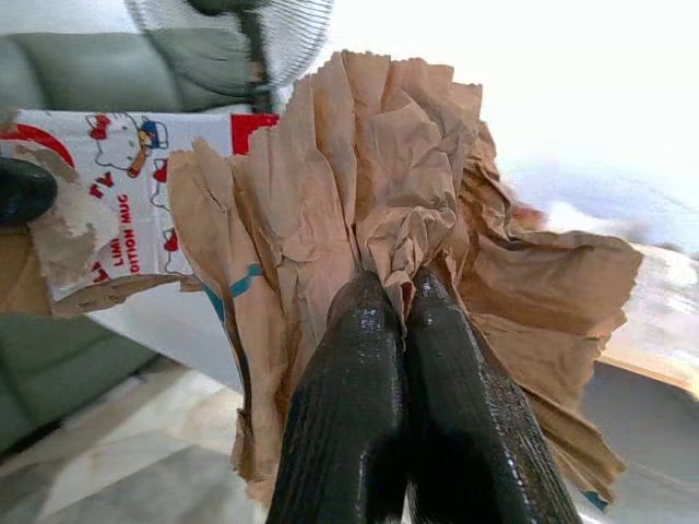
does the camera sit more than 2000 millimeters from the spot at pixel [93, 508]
no
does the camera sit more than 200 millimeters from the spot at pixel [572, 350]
no
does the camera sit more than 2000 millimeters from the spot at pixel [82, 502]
no
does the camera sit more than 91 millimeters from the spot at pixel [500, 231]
yes
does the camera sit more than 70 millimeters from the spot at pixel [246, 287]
yes
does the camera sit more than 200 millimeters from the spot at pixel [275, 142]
no
